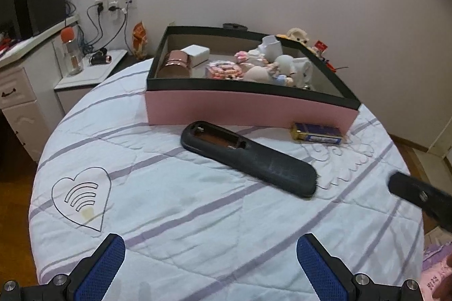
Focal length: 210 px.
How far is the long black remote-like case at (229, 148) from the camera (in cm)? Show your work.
Real span ≈ 14.9 cm
Edge pixels: (183, 129), (317, 186)
Span in the image = sqrt((317 - 183)^2 + (186 - 129)^2) = 146 px
Depth = focal length * real span / span in the image = 210 * 14.9 / 146 = 21.4 cm
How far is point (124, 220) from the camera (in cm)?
15.9
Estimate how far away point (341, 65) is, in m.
1.044
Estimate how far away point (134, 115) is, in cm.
23.5
